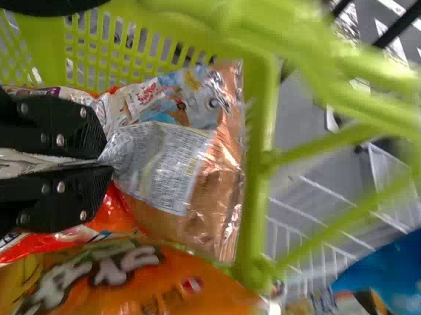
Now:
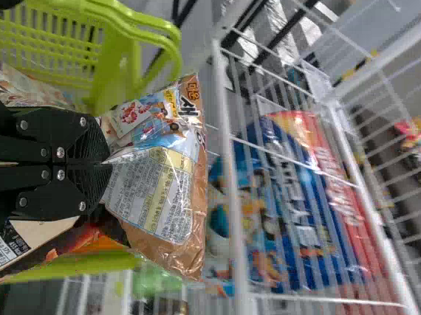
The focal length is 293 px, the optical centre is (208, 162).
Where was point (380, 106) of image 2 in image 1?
out of view
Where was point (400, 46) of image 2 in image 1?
out of view
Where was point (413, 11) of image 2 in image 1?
out of view
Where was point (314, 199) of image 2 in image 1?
out of view
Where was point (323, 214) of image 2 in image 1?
out of view
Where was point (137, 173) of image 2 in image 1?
moved
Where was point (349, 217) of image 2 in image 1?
out of view
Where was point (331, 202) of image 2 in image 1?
out of view
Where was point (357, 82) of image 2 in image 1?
out of view
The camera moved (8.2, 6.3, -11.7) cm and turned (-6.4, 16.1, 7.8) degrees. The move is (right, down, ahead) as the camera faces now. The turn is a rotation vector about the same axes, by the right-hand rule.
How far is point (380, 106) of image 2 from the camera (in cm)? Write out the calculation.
Match in image 1: out of view, so can't triangulate
Depth by eye ≈ 166.2 cm
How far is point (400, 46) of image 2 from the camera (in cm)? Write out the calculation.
Match in image 1: out of view, so can't triangulate
Depth by eye ≈ 43.8 cm
